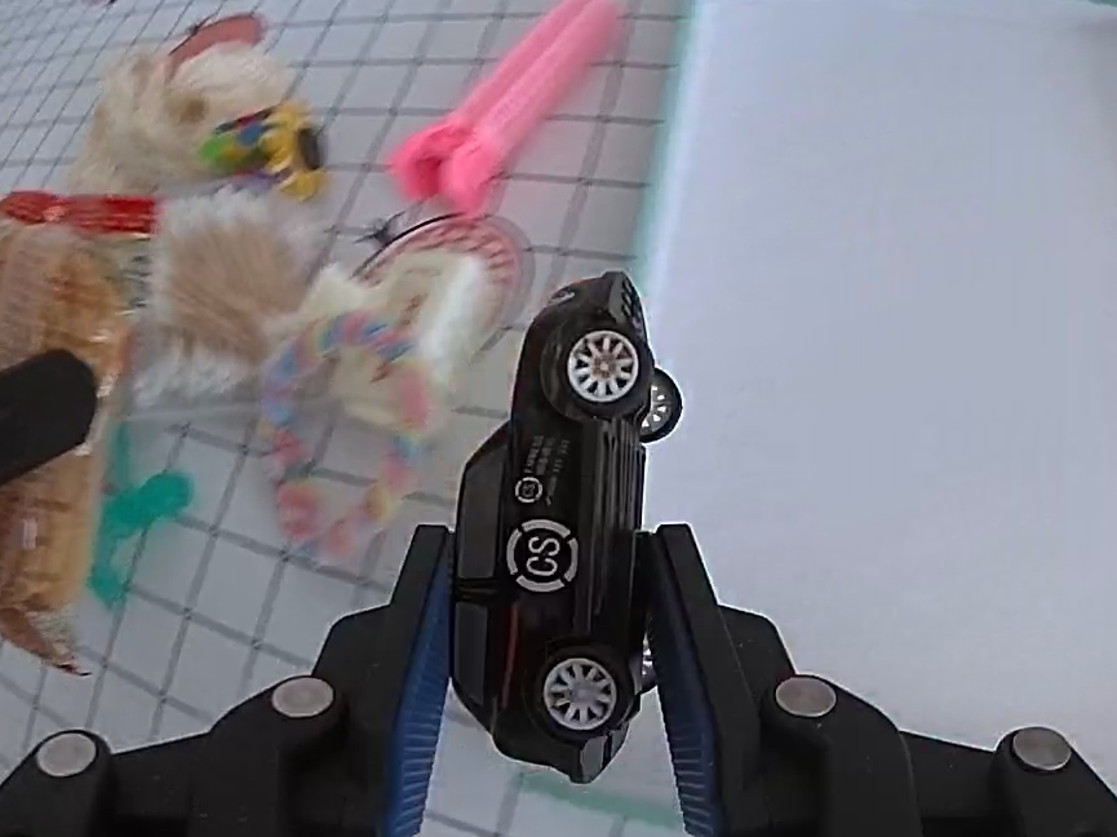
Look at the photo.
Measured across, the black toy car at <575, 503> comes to 26 mm.
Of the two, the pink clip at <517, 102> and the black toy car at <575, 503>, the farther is the pink clip.
